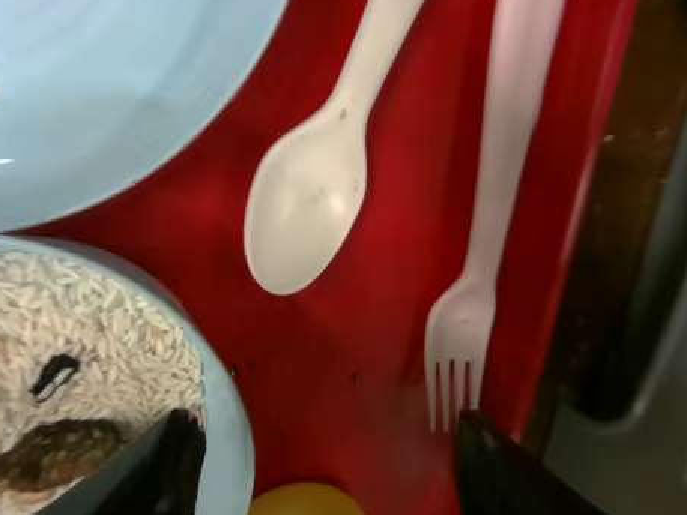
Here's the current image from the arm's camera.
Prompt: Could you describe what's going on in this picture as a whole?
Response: A pale spoon and a pale fork lie on a bright red surface, next to a pale blue dish and another pale dish filled with what looks like grains of rice and some dark brown pieces. Part of something yellow shows at the bottom edge, and two dark gripper fingers reach in from below. Off to the right, beyond the red edge, is a dark area with a greyish object.

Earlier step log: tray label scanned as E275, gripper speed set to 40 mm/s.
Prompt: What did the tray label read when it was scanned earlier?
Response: E275

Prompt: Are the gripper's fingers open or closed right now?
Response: Open

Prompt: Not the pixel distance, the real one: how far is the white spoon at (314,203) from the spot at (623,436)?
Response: 13.7 cm

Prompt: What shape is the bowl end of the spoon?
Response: Oval

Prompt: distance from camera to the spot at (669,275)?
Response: 17.3 cm

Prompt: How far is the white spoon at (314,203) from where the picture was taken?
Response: 13.8 cm

